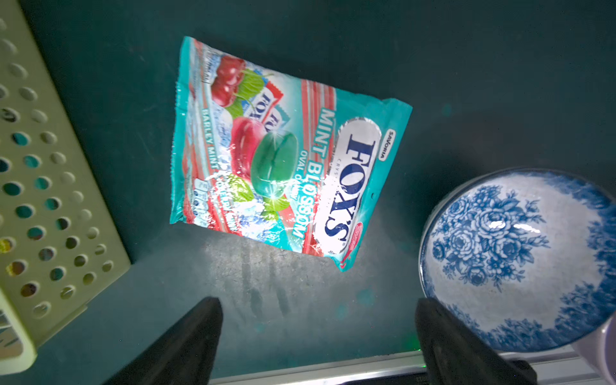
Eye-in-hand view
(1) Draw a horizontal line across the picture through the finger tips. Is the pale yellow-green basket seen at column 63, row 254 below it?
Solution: No.
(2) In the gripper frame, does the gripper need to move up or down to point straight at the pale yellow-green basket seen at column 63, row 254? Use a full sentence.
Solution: In the gripper frame, the vertical direction toward the pale yellow-green basket seen at column 63, row 254 is down.
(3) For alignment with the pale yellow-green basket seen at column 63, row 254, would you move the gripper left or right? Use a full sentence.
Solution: Relative to my fingers, the pale yellow-green basket is on my left.
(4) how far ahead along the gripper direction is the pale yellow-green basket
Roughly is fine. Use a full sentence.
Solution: The remaining forward travel before the fingers are even with the pale yellow-green basket is 6 centimeters.
